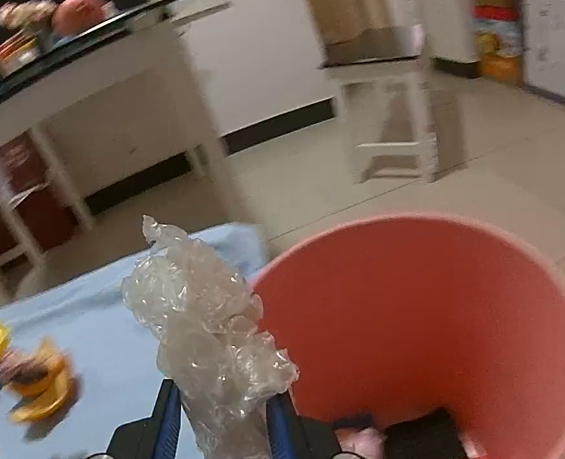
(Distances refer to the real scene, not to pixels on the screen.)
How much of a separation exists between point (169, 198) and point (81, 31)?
1298 millimetres

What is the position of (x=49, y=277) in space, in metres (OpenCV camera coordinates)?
(-1.002, 0.180, 1.492)

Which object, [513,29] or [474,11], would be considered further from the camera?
[474,11]

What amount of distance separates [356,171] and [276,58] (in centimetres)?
85.9

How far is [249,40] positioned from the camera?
71.57 inches

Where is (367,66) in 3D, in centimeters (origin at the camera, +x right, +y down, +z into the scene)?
(27.6, -51.6, 115.4)

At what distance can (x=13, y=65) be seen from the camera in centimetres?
78.5

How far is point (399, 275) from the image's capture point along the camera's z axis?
0.30 meters

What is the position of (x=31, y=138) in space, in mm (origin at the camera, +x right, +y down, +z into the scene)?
(-1105, -459, 1499)

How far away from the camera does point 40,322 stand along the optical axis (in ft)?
1.15

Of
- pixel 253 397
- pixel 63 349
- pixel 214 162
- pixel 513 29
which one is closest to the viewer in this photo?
pixel 253 397

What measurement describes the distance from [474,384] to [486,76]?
2.55 m

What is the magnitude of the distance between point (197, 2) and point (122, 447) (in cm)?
198.3

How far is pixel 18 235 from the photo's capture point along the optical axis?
152.5 cm

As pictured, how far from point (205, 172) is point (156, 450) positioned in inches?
73.58

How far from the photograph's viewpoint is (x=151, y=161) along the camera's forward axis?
6.230ft

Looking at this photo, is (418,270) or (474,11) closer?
(418,270)

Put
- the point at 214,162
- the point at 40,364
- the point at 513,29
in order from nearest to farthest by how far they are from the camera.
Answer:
1. the point at 40,364
2. the point at 214,162
3. the point at 513,29

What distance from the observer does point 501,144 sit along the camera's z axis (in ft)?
4.83

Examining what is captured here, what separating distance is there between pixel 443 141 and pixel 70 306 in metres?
1.60

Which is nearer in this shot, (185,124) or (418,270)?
(418,270)

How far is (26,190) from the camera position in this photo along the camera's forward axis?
1.57m

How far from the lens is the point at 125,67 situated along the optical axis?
64.6 cm
